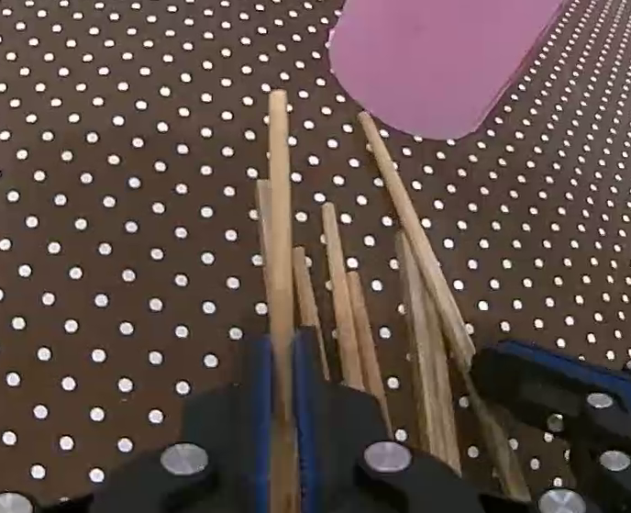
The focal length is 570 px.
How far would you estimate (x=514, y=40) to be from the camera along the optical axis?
0.595ft

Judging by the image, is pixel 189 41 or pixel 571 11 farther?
pixel 571 11

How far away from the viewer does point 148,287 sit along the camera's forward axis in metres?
0.16

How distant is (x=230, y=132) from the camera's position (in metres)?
0.20

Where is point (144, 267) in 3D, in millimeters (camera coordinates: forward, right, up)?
(163, -51, -4)

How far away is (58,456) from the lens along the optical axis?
0.13 metres

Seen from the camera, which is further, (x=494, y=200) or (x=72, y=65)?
(x=494, y=200)

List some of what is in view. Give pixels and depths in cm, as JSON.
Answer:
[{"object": "pink cup", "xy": [455, 23], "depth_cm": 17.8}, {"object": "brown dotted tablecloth", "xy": [88, 105], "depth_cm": 18.4}]

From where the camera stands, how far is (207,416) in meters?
0.09

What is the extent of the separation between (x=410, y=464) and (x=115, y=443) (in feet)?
0.29

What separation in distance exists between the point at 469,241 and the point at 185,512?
15.9 centimetres

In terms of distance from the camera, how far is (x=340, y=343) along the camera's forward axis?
169 mm

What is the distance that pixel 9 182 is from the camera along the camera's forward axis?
16.1 cm

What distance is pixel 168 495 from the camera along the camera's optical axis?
0.07 meters

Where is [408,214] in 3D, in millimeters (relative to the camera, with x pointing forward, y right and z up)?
(201, 34, 15)

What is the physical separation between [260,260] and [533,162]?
0.14 m

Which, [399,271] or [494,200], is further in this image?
[494,200]

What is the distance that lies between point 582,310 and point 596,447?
0.344ft
